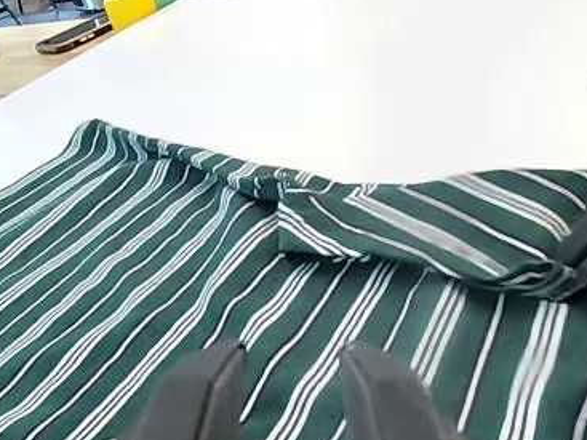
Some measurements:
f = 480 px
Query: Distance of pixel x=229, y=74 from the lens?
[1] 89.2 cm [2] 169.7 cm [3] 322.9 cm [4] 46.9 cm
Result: [4] 46.9 cm
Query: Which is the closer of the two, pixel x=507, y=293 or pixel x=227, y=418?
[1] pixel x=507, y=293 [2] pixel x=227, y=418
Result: [2] pixel x=227, y=418
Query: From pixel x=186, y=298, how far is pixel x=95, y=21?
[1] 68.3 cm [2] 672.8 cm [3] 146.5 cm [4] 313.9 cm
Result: [1] 68.3 cm
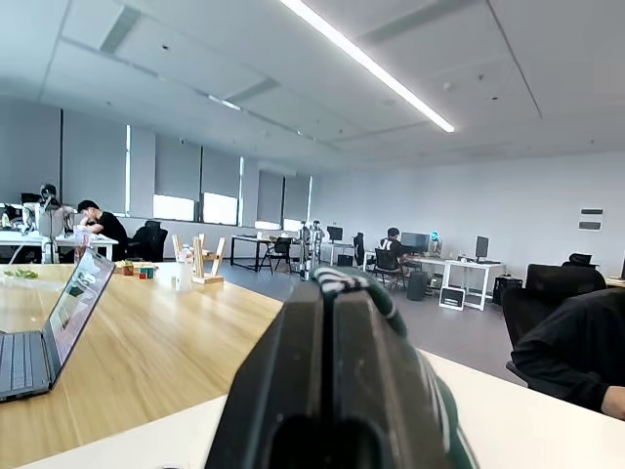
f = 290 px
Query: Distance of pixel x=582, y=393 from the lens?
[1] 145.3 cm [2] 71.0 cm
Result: [2] 71.0 cm
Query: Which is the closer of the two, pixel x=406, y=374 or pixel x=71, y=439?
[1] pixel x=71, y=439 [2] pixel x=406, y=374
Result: [2] pixel x=406, y=374
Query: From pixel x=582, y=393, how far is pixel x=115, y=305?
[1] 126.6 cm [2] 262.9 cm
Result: [1] 126.6 cm
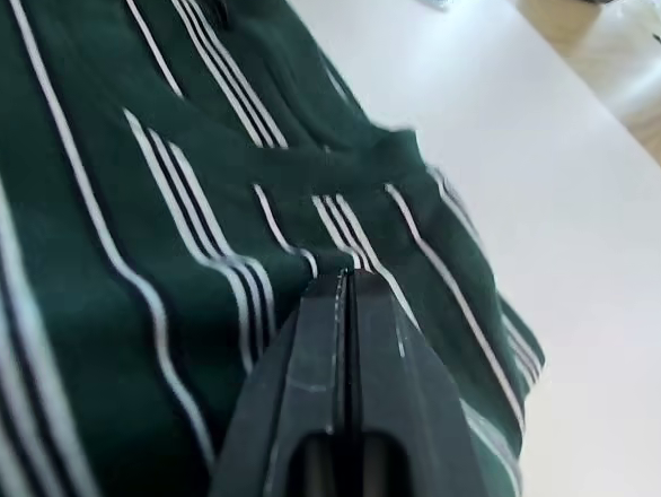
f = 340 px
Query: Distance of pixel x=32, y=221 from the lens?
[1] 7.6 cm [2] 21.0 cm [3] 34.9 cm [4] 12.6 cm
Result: [1] 7.6 cm
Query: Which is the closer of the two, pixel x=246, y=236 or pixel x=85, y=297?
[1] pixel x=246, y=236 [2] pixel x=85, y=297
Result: [2] pixel x=85, y=297
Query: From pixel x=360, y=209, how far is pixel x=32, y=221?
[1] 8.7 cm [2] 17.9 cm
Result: [1] 8.7 cm
